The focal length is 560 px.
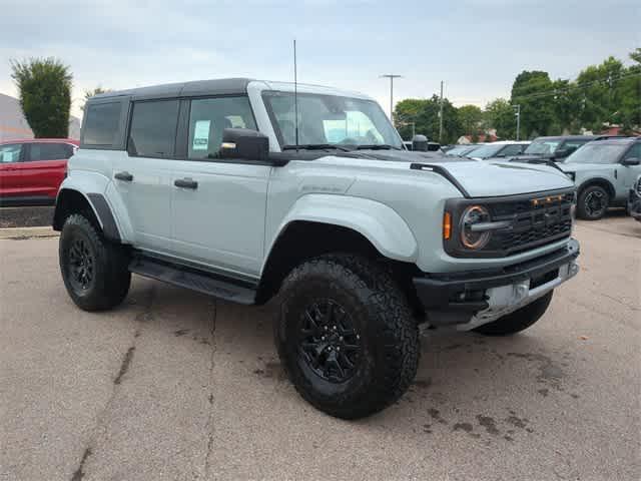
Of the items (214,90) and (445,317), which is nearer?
(445,317)

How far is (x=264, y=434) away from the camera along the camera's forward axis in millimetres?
3021

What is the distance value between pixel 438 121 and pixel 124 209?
69.6 metres

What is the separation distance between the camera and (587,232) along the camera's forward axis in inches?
379

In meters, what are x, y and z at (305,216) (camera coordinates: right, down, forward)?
(-0.08, -0.14, 3.26)

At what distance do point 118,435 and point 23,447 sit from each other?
0.47m

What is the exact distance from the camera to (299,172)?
11.3ft

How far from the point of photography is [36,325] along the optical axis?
4.83m

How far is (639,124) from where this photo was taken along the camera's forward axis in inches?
2053

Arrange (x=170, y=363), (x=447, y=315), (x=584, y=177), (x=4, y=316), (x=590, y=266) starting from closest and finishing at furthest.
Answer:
(x=447, y=315) → (x=170, y=363) → (x=4, y=316) → (x=590, y=266) → (x=584, y=177)

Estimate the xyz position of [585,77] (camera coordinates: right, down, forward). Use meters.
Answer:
(29.98, -18.42, 63.12)

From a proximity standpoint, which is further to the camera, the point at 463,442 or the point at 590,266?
the point at 590,266

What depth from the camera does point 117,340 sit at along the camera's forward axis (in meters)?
4.46

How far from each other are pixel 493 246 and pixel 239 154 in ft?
5.15

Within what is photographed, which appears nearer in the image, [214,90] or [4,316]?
[214,90]

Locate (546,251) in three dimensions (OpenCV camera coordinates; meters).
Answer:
(1.39, 0.06, 3.44)

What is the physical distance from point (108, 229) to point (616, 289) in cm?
514

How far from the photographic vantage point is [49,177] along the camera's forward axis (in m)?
11.4

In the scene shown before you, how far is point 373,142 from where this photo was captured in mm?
4328

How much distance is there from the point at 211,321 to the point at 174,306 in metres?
0.64

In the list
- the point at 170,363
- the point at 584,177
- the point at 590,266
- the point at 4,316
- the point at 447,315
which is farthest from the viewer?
the point at 584,177

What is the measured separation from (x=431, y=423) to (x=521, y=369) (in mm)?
1099

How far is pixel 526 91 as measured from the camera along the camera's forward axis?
7788cm
